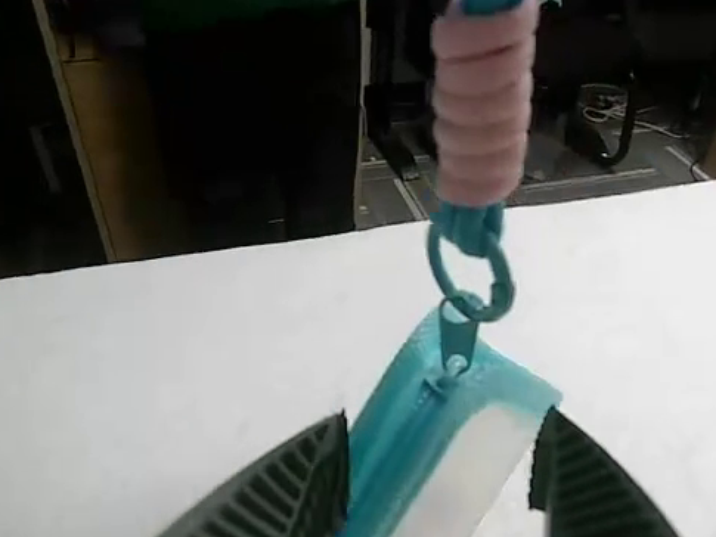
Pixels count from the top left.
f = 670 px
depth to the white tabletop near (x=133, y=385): 42.3 cm
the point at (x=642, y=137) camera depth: 222.2 cm
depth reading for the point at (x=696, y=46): 199.1 cm
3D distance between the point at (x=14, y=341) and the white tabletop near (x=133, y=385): 9.9 cm
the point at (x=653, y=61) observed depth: 200.6 cm
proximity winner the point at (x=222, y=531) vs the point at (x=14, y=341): the point at (x=222, y=531)
